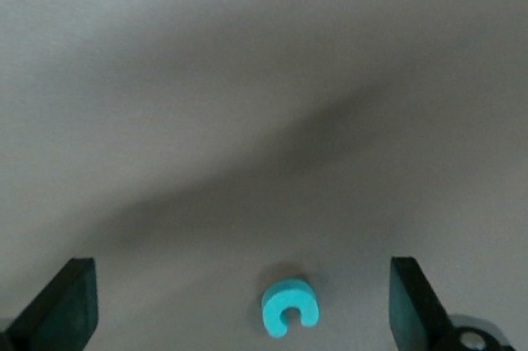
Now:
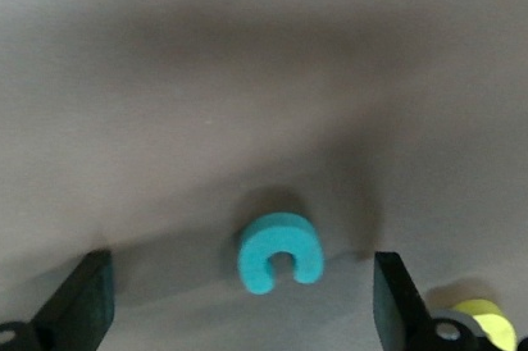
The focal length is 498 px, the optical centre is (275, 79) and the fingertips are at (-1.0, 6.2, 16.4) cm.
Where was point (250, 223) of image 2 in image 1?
[268, 288]
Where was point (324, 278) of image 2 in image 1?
[323, 321]
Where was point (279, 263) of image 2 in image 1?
[290, 315]
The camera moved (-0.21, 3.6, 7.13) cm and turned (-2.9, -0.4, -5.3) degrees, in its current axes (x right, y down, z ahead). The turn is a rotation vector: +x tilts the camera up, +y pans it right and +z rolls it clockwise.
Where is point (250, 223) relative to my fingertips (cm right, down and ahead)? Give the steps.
Same point in image 1: (268, 288)
Lens distortion: small
Without the rotation = (268, 288) rotated by (2.9, 0.4, 5.3) degrees = (254, 258)
Parallax in y = 258 - 223 = 35 px
Pixels from centre = 258 - 79 = 179 px
Depth = (focal length * move down - pixels from centre * move ahead) / parallax = (498 * 3.6 - 179 * 7.13) / 35 = (1792.8 - 1276.27) / 35 = 516.53 / 35 = 14.8 cm
Right of the camera = (x - centre x) * depth / focal length = (250 - 275) * 14.8 / 498 = -0.7 cm
Down from the camera = (y - centre y) * depth / focal length = (223 - 79) * 14.8 / 498 = 4.3 cm
Offset = (right, down, depth) - fingertips = (-0.7, 4.3, 14.8) - (-1.0, 6.2, 16.4) = (0.3, -1.9, -1.6) cm
Between the fingers? no
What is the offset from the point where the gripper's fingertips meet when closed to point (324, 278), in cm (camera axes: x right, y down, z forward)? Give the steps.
Same point in image 1: (323, 321)
Lens distortion: small
Without the rotation = (323, 321) rotated by (2.9, 0.4, 5.3) degrees = (304, 294)
Parallax in x = 304 - 324 = -20 px
Pixels from centre = 304 - 275 = 29 px
Depth = (focal length * move right - pixels from centre * move ahead) / parallax = (498 * (-0.21) - 29 * 7.13) / (-20) = (-104.58 - 206.77) / (-20) = -311.35 / (-20) = 15.6 cm
Right of the camera = (x - centre x) * depth / focal length = (324 - 275) * 15.6 / 498 = 1.5 cm
Down from the camera = (y - centre y) * depth / focal length = (278 - 79) * 15.6 / 498 = 6.2 cm
Offset = (right, down, depth) - fingertips = (1.5, 6.2, 15.6) - (-1.0, 6.2, 16.4) = (2.5, 0.0, -0.8) cm
Between the fingers? maybe
